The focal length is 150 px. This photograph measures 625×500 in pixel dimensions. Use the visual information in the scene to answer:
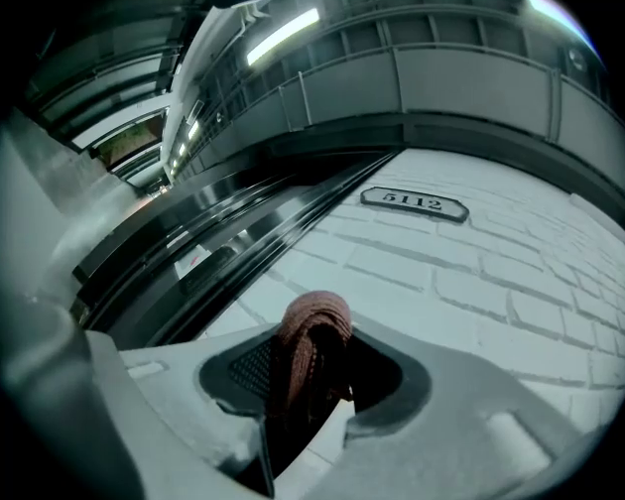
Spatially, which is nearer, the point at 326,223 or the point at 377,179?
the point at 326,223

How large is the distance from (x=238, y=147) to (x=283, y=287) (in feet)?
10.045

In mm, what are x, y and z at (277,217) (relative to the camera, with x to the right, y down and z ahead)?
(-72, -66, 300)

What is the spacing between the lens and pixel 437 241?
0.213m

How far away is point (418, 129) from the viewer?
1.100 metres

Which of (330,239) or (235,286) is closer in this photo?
(235,286)

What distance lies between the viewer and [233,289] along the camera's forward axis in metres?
0.211

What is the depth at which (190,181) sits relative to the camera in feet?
5.123

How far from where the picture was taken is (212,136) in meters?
2.441

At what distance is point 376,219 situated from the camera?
0.296 metres

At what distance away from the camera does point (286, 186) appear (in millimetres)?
1306

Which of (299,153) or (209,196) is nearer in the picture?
(209,196)

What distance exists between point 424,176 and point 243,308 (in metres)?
0.717

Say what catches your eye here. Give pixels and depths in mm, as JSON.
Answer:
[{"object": "number plate", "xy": [413, 200], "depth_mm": 316}, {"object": "cloth", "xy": [312, 328], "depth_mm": 81}]

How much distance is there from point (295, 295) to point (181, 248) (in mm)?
1107

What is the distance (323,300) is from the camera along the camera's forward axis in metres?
0.087

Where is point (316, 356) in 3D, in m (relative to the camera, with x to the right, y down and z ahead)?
(0.003, 0.068, 0.084)

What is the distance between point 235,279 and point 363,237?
22.6 cm
